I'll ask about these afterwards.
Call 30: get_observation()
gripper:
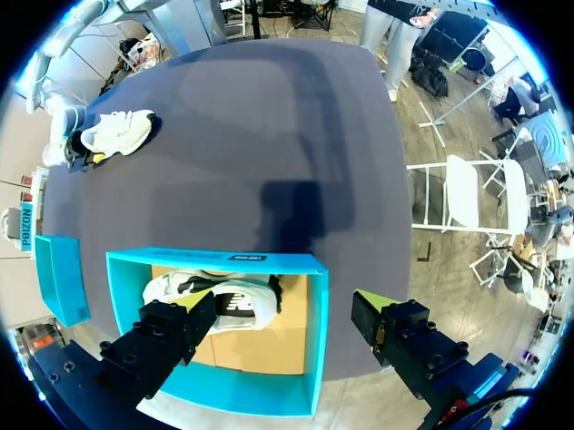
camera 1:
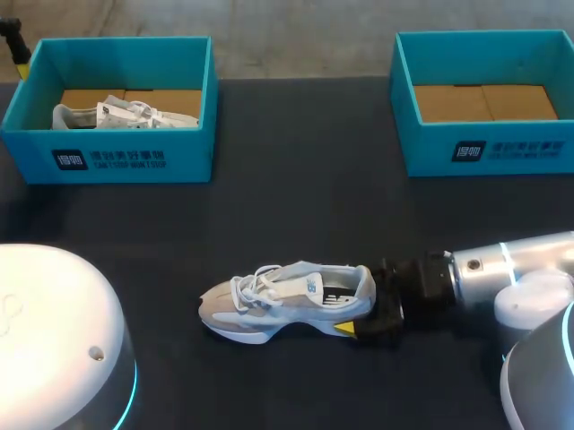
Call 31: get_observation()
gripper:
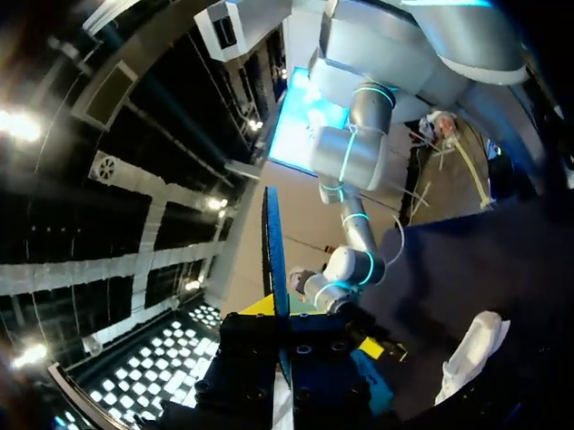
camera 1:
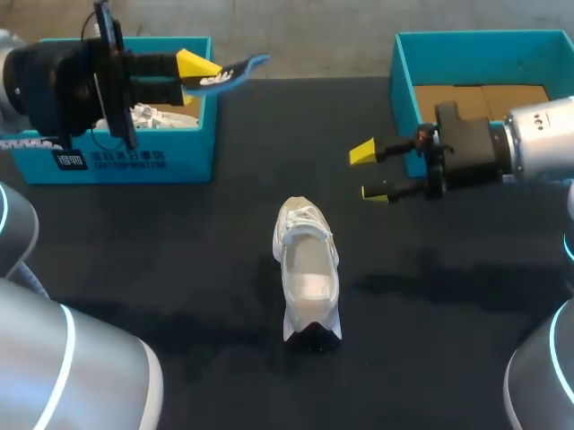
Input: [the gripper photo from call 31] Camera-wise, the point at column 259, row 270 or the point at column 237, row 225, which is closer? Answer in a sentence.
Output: That's the point at column 259, row 270.
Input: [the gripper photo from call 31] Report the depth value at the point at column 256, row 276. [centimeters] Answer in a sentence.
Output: That's 243.2 centimetres.
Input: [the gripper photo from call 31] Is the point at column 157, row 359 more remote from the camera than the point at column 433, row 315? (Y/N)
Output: Y
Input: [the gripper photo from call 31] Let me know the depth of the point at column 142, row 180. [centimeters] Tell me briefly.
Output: Estimated at 336.5 centimetres.
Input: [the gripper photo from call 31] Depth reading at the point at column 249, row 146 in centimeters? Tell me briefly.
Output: About 671.0 centimetres.
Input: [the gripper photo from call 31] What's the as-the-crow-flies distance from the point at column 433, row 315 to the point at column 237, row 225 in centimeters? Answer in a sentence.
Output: It comes to 677.3 centimetres.
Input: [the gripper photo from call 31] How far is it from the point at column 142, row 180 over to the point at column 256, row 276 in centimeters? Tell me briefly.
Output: 340.1 centimetres
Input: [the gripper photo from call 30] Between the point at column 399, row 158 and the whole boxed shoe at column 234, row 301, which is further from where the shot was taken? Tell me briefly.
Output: the point at column 399, row 158
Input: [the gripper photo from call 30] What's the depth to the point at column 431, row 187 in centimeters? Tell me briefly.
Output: Roughly 118.6 centimetres from the viewpoint.
